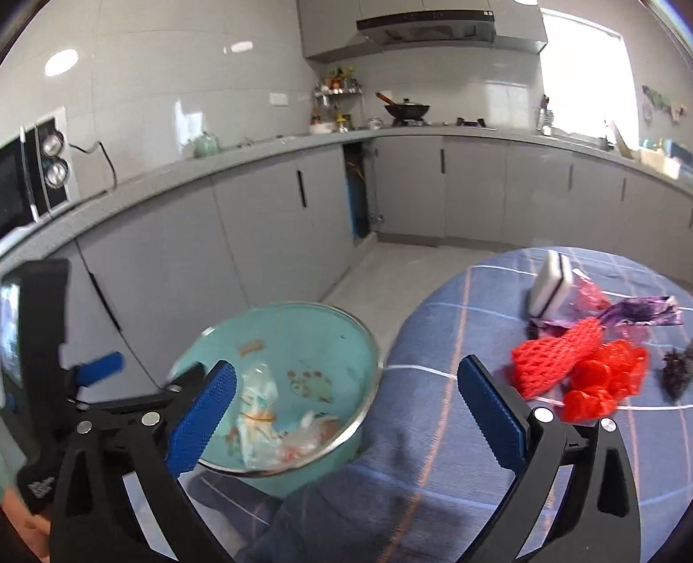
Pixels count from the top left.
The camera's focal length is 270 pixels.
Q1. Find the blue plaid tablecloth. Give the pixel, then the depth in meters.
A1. column 436, row 436, 0.142 m

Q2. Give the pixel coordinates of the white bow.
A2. No white bow visible

